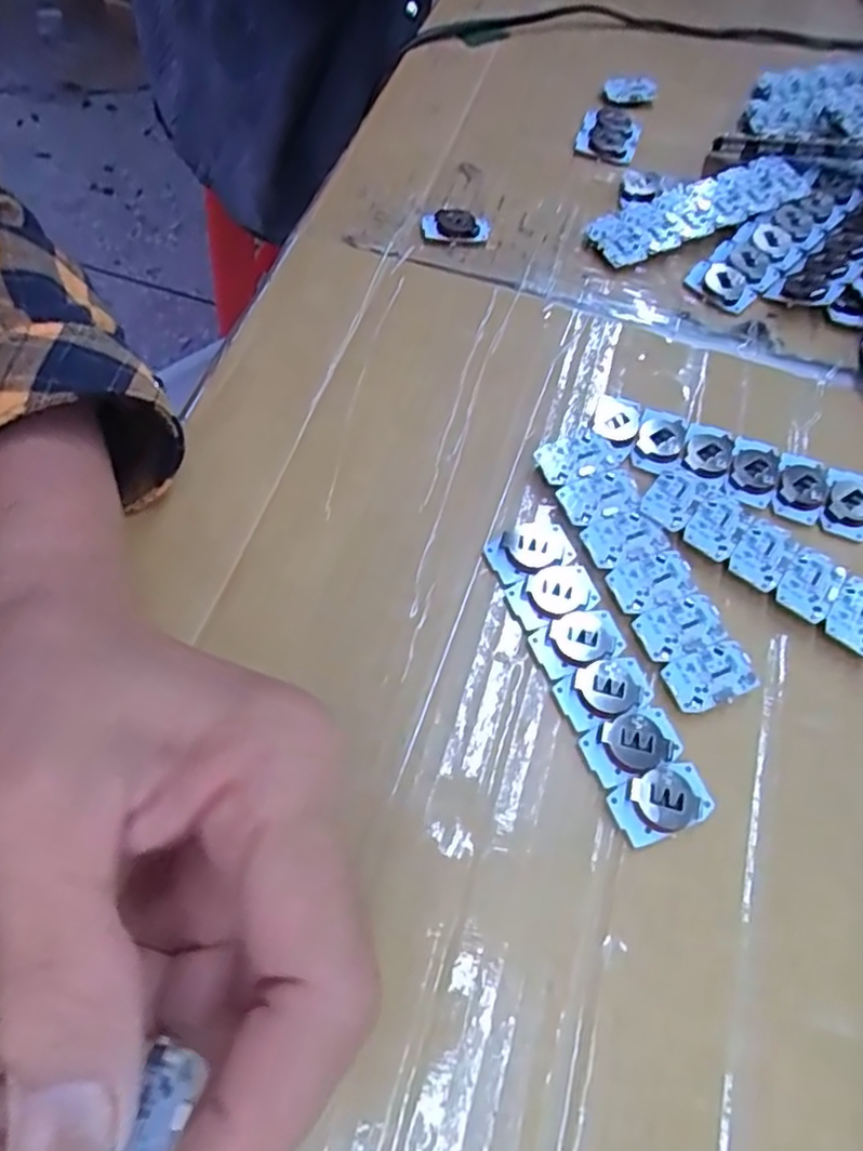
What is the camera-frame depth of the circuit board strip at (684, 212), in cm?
33.9
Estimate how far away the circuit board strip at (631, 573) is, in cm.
25.2
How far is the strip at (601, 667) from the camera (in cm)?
23.4
